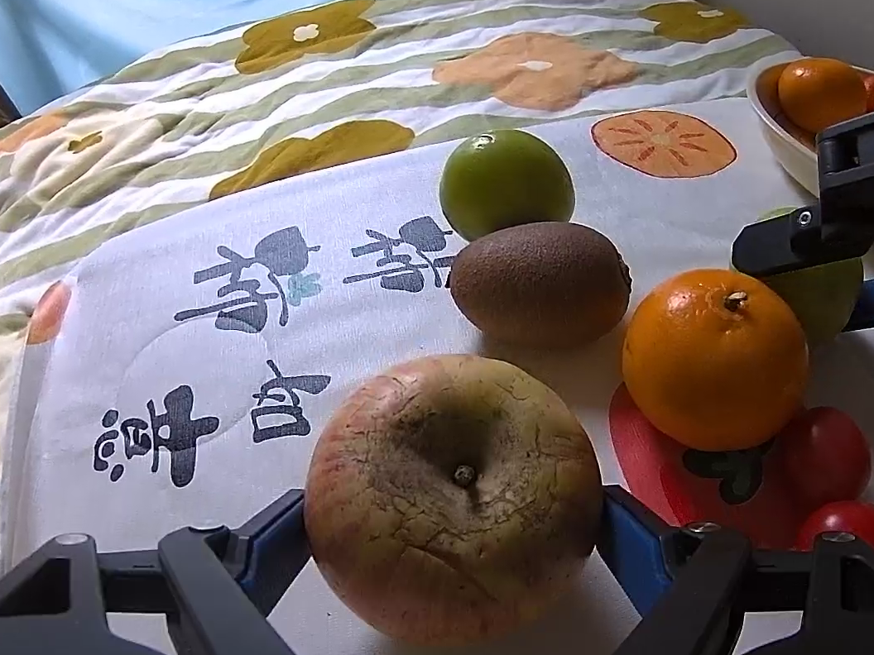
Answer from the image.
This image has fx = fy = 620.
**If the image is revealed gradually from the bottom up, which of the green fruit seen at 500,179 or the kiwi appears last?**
The green fruit

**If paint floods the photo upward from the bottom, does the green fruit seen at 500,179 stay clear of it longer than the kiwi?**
Yes

